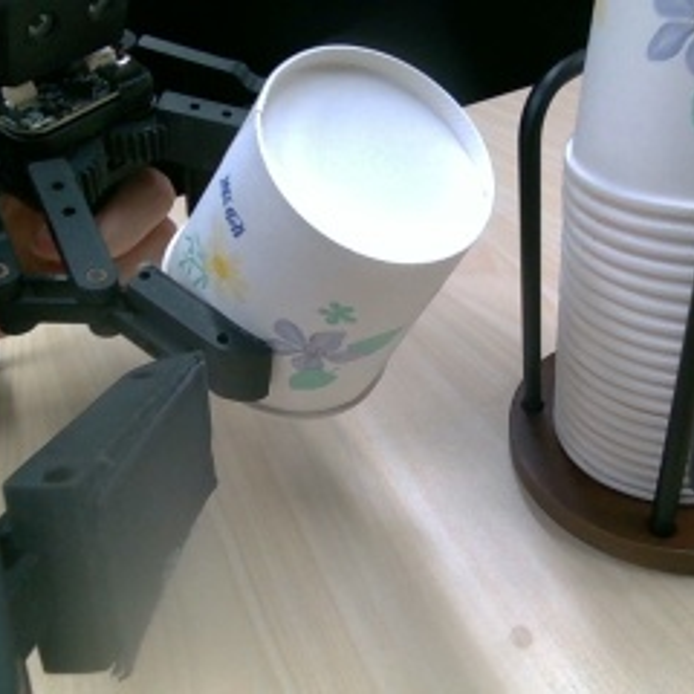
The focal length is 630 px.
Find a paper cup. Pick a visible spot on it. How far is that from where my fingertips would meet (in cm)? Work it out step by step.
Where the fingertips would meet: at (444, 382), depth ≈ 11.2 cm
Paper cup: at (331, 232), depth ≈ 12.3 cm
Forward = object depth - fingertip depth = 12.3 - 11.2 = 1.1 cm
Right of the fingertips ≈ -2.1 cm
Down from the fingertips ≈ -2.9 cm
Distance = sqrt(forward^2 + right^2 + down^2) = sqrt(1.1^2 + (-2.1)^2 + (-2.9)^2) = 3.7 cm
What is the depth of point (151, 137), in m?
0.193
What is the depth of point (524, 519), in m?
0.210
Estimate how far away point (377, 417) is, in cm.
25.8
